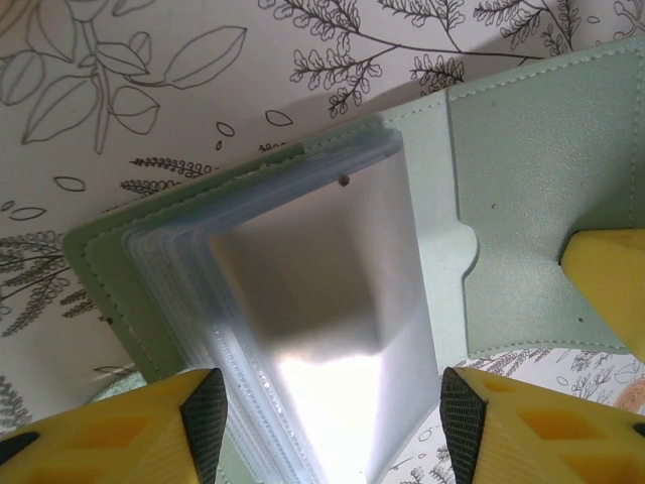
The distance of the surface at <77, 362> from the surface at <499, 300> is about 13 centimeters.
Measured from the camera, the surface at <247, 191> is 9 centimeters away.
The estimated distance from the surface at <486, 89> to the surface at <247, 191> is 8 centimeters.
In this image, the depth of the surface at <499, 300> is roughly 14 centimeters.
